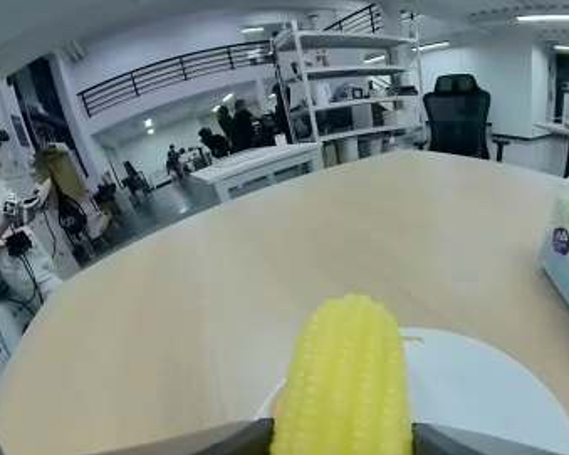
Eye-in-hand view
more distant: pixel (536, 261) or pixel (435, 375) - Pixel (536, 261)
spatial distance pixel (182, 361) to pixel (549, 331) - 263mm
pixel (182, 361) observed depth - 179mm
range offset pixel (143, 274) behind pixel (549, 331) - 288mm
depth of pixel (167, 308) - 263mm
pixel (252, 413) camera range - 119mm
Euclidean distance pixel (435, 375) to pixel (536, 261) - 159mm
